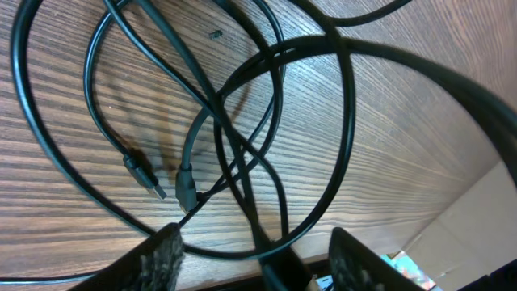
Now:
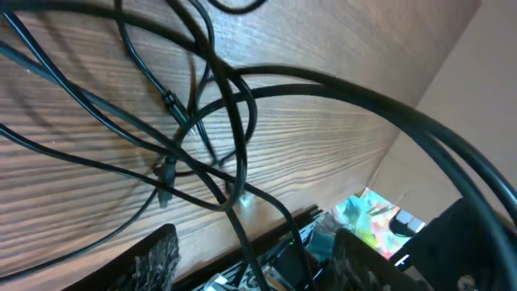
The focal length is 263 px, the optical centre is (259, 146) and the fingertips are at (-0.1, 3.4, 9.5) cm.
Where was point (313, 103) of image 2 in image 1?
[379, 143]
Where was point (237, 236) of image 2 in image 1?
[259, 264]
